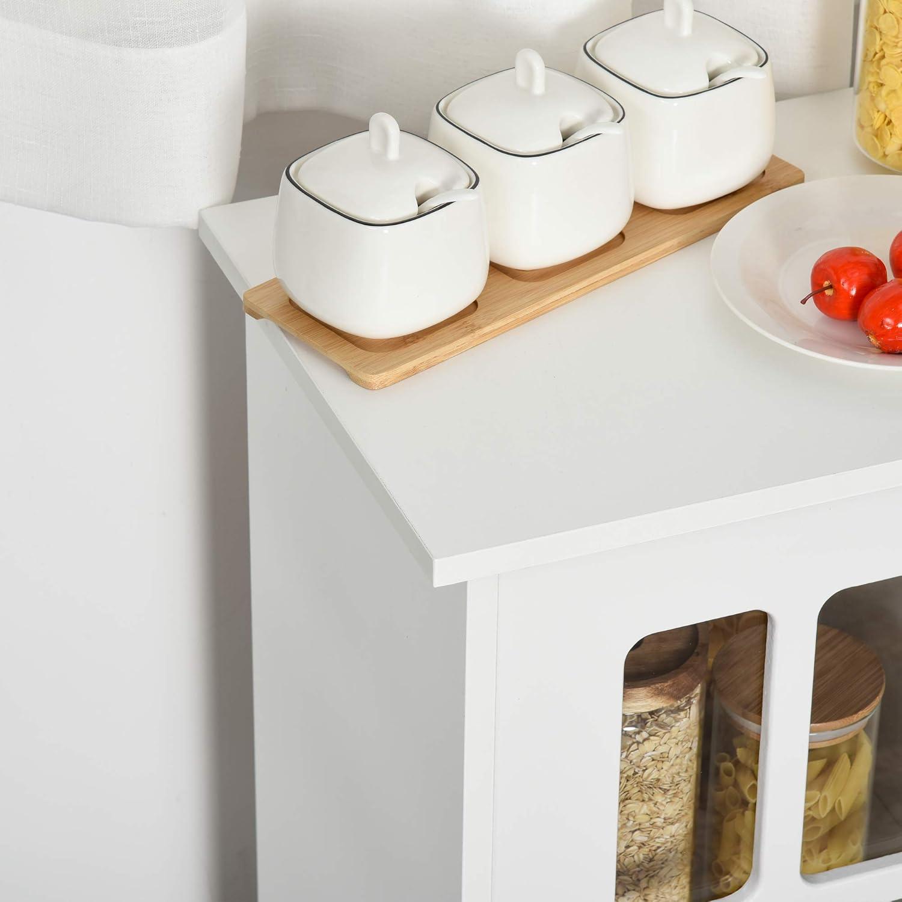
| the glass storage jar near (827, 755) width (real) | 8.8 cm. |
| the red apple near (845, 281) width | 3.9 cm. |
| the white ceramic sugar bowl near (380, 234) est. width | 10.5 cm. |
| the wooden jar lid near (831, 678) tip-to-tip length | 9.0 cm. |
